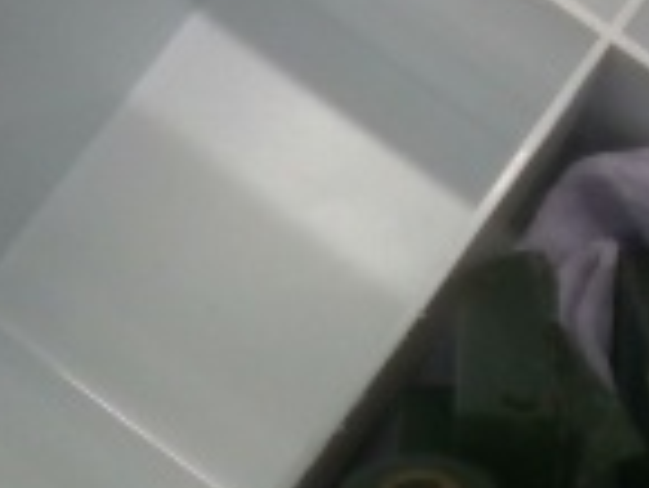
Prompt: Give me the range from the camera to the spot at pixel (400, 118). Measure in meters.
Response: 0.149m

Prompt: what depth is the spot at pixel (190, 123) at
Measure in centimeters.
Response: 15.5cm

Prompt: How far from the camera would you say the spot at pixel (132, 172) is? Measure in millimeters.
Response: 155mm

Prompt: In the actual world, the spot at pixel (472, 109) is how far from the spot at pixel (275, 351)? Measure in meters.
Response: 0.046m

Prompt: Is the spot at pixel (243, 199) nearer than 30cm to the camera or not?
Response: yep

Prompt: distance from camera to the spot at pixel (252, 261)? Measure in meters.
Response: 0.150m

